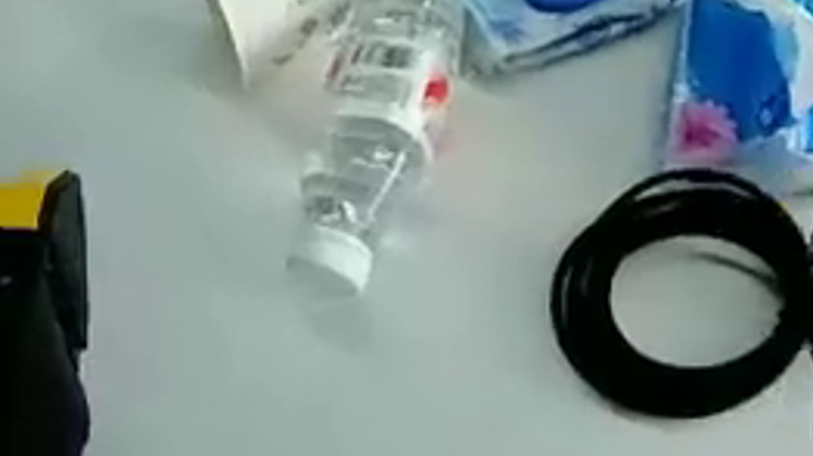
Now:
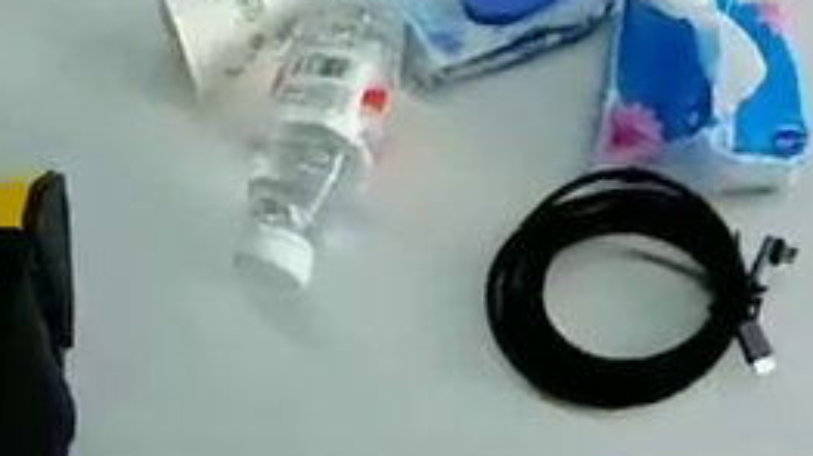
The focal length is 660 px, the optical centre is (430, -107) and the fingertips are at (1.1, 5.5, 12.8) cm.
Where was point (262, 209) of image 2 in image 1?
[316, 208]
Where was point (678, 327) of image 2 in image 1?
[747, 333]
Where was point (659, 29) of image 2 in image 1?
[732, 22]
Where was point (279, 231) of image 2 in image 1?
[336, 233]
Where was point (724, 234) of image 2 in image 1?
[796, 236]
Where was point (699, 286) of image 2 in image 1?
[769, 291]
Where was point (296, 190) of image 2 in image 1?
[352, 187]
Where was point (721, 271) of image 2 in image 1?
[790, 275]
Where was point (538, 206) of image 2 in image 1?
[609, 206]
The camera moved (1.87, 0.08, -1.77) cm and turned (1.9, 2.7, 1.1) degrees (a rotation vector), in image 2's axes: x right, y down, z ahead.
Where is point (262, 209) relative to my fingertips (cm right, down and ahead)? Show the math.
Match in image 1: (316, 208)
Lens distortion: too large to triangulate
Estimated depth ≈ 26.9 cm
Right of the camera ≈ -7.7 cm
Down from the camera ≈ 14.4 cm
From the fingertips = (right, down, depth) - fingertips = (-7.7, 14.4, 26.9) - (1.1, 5.5, 12.8) = (-8.8, 8.9, 14.1) cm
Between the fingers? no
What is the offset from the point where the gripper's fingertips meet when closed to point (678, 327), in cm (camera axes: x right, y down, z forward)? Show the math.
Match in image 1: (747, 333)
Lens distortion: too large to triangulate
Estimated depth ≈ 21.7 cm
Right of the camera ≈ 10.3 cm
Down from the camera ≈ 18.1 cm
From the fingertips = (right, down, depth) - fingertips = (10.3, 18.1, 21.7) - (1.1, 5.5, 12.8) = (9.2, 12.6, 8.9) cm
Between the fingers? no
